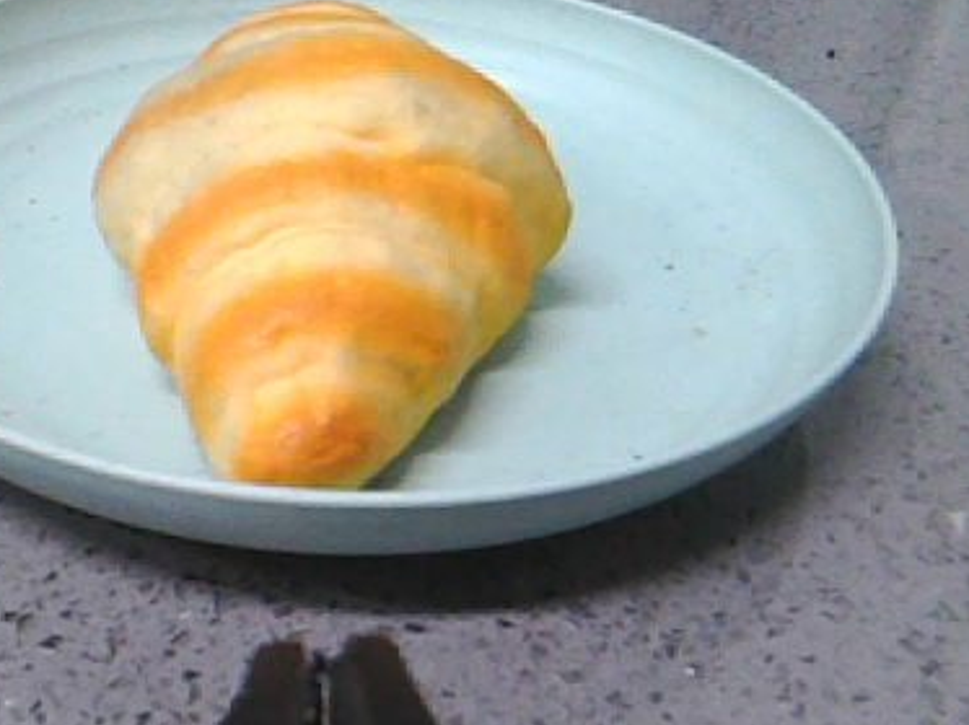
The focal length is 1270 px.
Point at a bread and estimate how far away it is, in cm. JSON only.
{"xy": [332, 208], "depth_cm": 19.7}
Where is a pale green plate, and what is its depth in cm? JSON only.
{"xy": [718, 283], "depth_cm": 25.2}
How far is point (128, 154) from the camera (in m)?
0.222
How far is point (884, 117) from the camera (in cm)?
33.8
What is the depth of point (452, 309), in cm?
19.8
